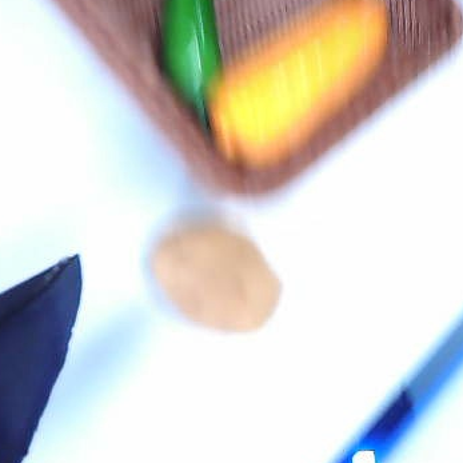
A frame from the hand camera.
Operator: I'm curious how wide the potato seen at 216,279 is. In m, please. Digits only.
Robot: 0.086
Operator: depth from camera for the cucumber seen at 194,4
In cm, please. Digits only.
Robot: 36.3
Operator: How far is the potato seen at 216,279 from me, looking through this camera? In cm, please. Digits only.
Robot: 38.9
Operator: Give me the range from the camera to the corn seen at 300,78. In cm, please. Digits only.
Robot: 36.3
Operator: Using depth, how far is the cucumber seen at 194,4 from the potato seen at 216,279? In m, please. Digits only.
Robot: 0.173
